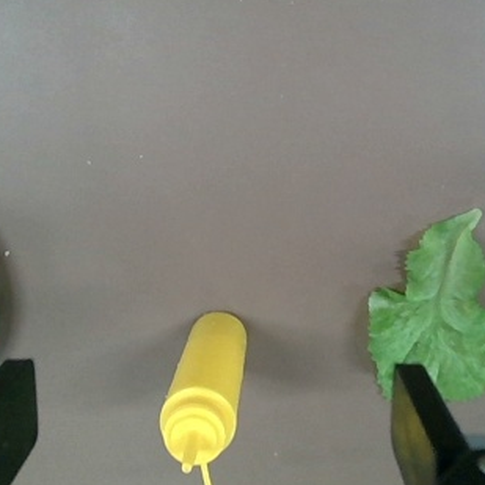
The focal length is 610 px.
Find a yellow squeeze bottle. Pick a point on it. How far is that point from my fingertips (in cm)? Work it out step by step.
Where the fingertips would meet: pixel (219, 377), depth ≈ 16.4 cm
Yellow squeeze bottle: pixel (198, 419), depth ≈ 36.1 cm
Forward = object depth - fingertip depth = 36.1 - 16.4 = 19.7 cm
Right of the fingertips ≈ -2.6 cm
Down from the fingertips ≈ 9.7 cm
Distance = sqrt(forward^2 + right^2 + down^2) = sqrt(19.7^2 + (-2.6)^2 + 9.7^2) = 22.1 cm
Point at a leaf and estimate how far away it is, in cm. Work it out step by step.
Location: (435, 325)
Opposite edges: (369, 331), (478, 302)
Size in the image = sqrt((478 - 369)^2 + (331 - 302)^2) = 113 px
True size ≈ 8.9 cm
Distance from the camera = focal length * true size / size in the image = 610 * 8.9 / 113 = 48.0 cm
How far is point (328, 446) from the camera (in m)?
0.52
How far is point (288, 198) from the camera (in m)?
0.49
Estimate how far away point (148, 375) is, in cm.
51.7
